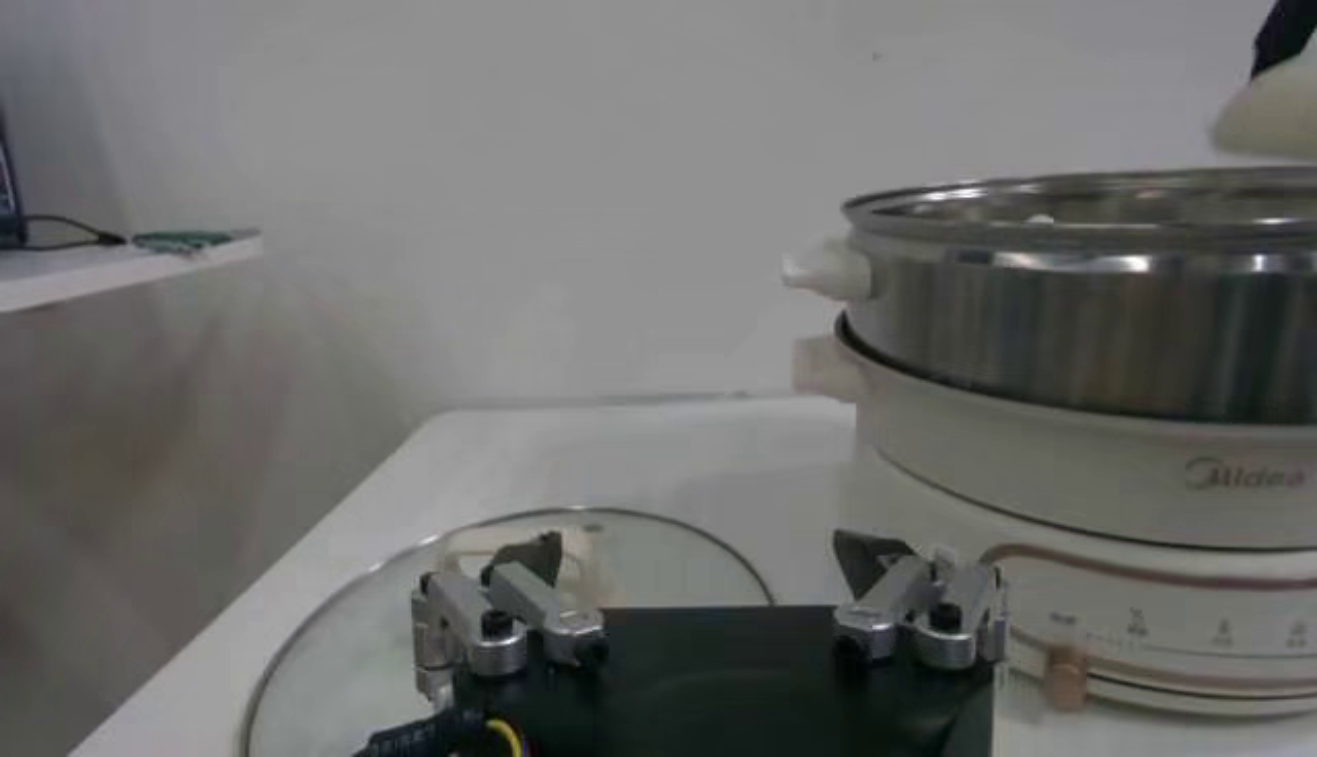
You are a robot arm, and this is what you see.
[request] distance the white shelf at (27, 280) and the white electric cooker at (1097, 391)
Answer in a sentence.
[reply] distance from the white shelf at (27, 280) to the white electric cooker at (1097, 391) is roughly 59.1 cm
